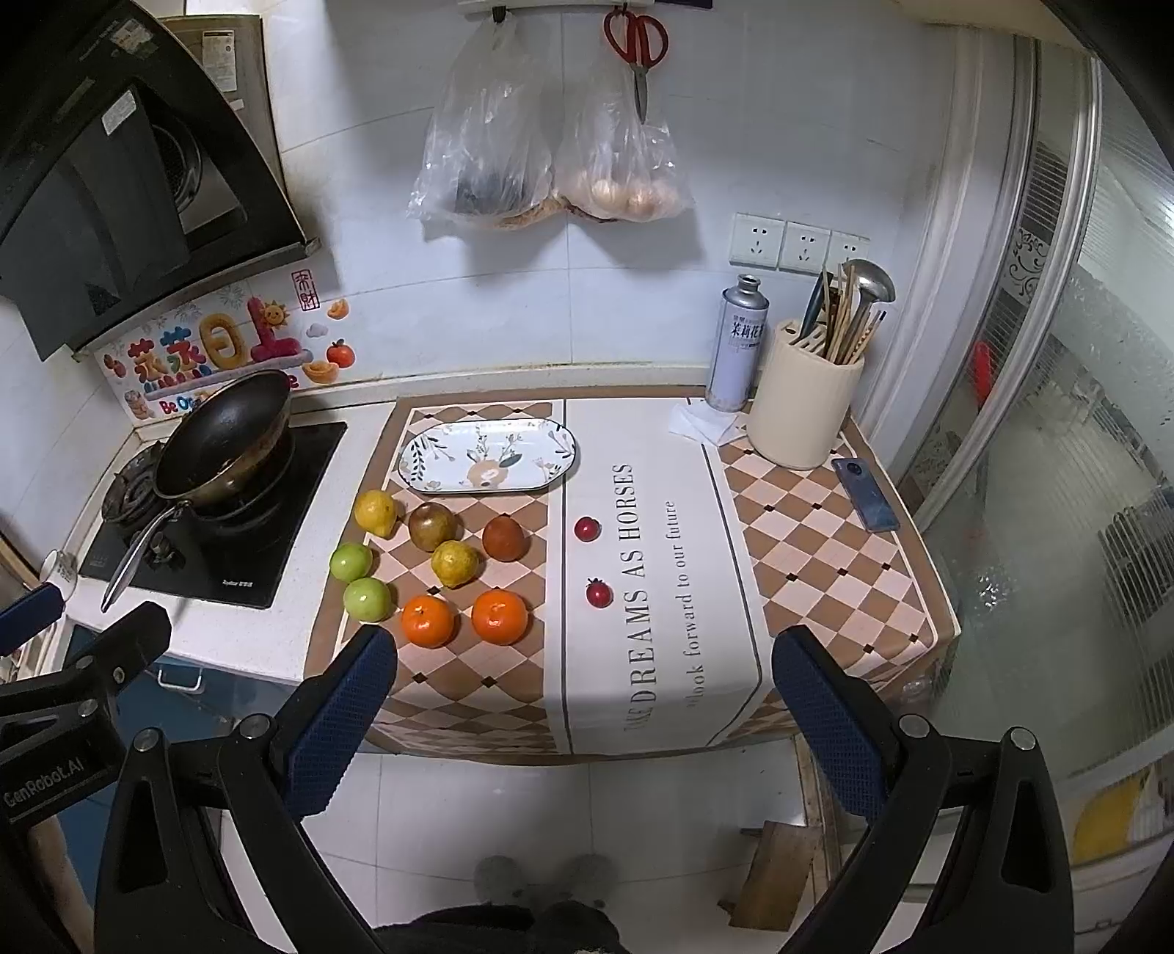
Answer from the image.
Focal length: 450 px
Suppose the robot's fingers can barely span the shallow plate at (515, 455). Would they span the orange at (499, 610)?
1: yes
2: no
Answer: 1
If the orange at (499, 610) and the shallow plate at (515, 455) were moved into a crowded drawer, which would need the smaller clear patch, the orange at (499, 610) or the shallow plate at (515, 455)?
1: the shallow plate
2: the orange
Answer: 2
